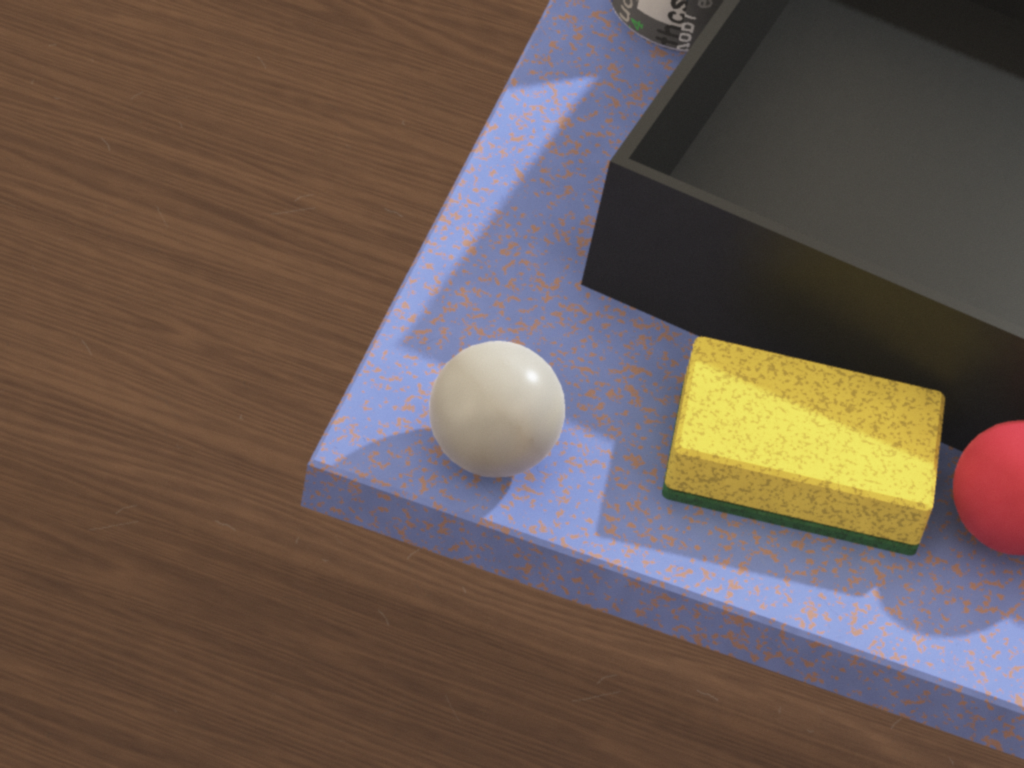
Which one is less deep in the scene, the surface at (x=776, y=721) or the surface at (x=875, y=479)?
The surface at (x=875, y=479)
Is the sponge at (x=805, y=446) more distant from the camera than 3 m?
No
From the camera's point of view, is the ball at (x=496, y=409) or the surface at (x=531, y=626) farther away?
The surface at (x=531, y=626)
